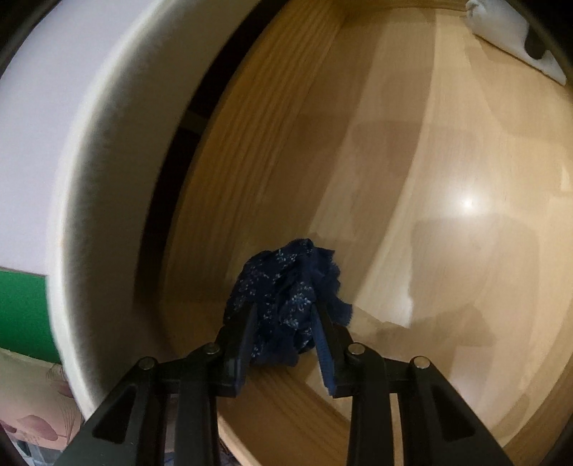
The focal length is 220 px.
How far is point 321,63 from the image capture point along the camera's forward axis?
160mm

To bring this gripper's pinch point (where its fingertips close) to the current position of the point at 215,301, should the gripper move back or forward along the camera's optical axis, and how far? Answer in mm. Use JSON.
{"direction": "forward", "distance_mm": 62}

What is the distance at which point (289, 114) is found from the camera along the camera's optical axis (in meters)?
0.169

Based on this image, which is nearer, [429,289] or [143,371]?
[143,371]

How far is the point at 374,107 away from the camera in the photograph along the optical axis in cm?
12.3

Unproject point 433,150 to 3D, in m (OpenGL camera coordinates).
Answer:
(0.085, 0.055, -0.095)

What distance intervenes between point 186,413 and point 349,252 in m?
0.114

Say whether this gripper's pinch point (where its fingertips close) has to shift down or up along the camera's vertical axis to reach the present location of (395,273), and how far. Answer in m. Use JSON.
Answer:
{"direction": "up", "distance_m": 0.021}

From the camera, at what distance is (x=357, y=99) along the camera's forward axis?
0.133m

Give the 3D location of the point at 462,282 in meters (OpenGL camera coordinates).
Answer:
(0.087, -0.017, -0.079)

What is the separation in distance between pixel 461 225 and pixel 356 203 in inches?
2.54

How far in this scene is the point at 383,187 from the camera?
0.381ft

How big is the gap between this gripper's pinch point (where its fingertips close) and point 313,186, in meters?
0.084

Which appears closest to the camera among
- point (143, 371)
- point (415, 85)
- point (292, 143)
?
point (143, 371)

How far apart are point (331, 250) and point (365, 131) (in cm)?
8.5

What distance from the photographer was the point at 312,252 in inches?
4.79

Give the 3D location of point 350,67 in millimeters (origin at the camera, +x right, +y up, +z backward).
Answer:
(59, 156, -138)

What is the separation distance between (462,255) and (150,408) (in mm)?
141

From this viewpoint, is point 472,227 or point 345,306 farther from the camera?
point 345,306

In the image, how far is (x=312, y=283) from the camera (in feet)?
0.371

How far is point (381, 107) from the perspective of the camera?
0.390 feet

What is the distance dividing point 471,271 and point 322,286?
0.081 metres

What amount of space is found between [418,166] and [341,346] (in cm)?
10.2

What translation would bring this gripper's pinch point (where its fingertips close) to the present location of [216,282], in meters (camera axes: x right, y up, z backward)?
(-0.060, 0.003, -0.061)

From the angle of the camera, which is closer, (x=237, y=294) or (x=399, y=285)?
(x=399, y=285)

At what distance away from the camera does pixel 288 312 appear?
110 millimetres

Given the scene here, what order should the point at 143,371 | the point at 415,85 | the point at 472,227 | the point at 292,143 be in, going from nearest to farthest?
the point at 143,371 < the point at 472,227 < the point at 415,85 < the point at 292,143
